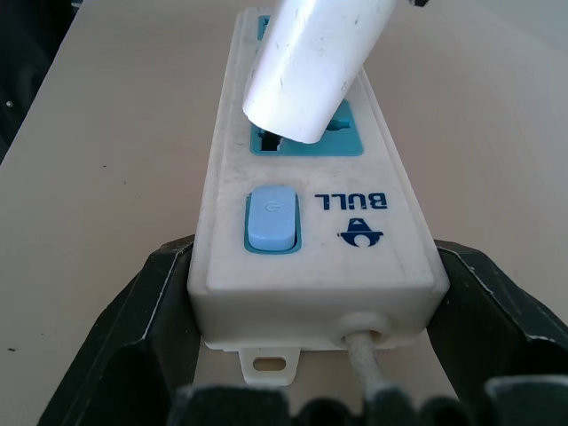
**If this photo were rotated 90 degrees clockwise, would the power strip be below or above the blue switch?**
below

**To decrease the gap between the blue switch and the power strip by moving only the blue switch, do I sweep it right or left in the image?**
right

